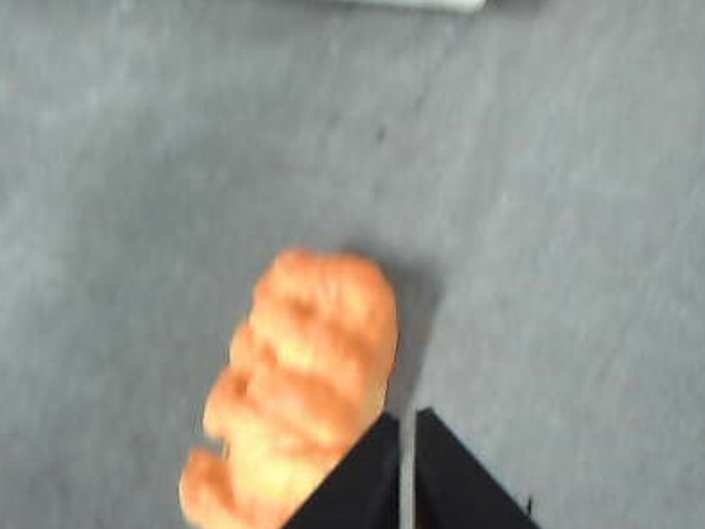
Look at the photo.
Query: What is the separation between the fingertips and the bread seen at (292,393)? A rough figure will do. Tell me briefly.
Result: The separation between the fingertips and the bread seen at (292,393) measures 16 cm.
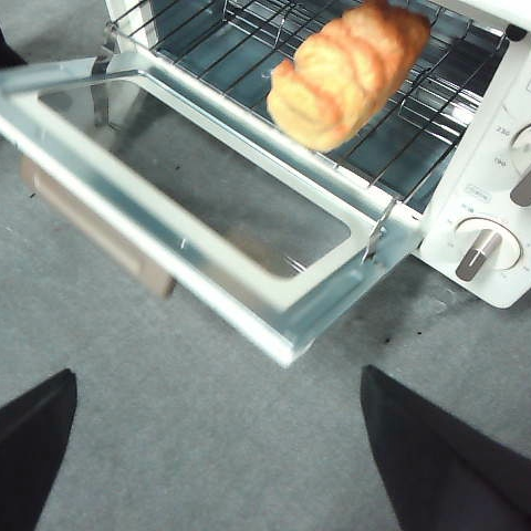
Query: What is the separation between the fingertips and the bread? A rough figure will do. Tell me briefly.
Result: The separation between the fingertips and the bread measures 23 cm.
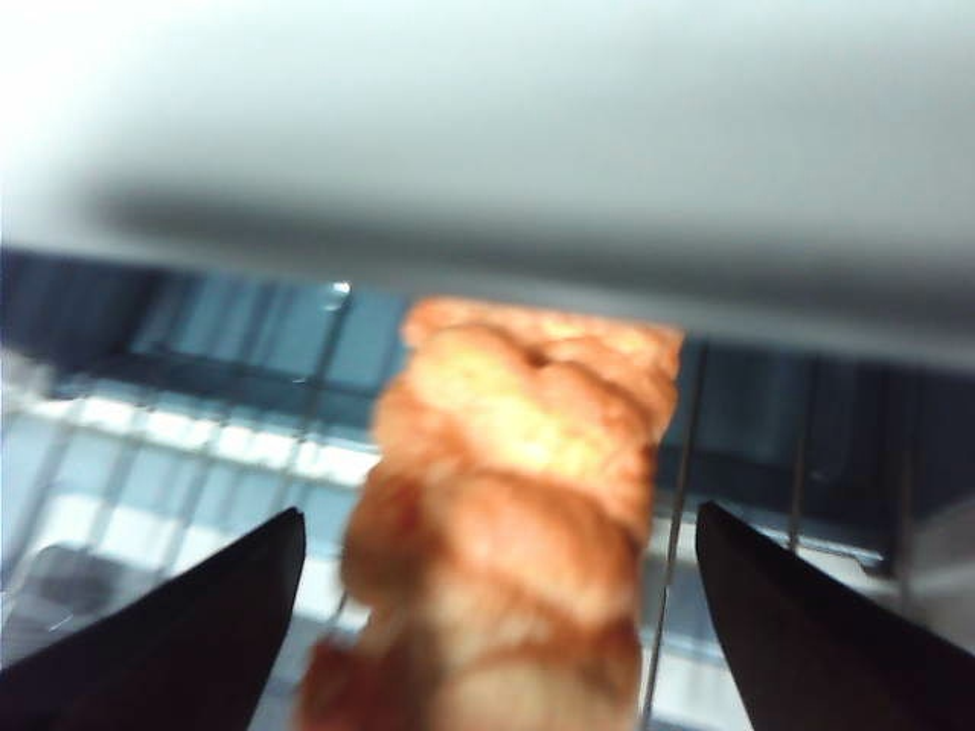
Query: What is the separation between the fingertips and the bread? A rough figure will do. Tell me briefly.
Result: The separation between the fingertips and the bread measures 2 cm.
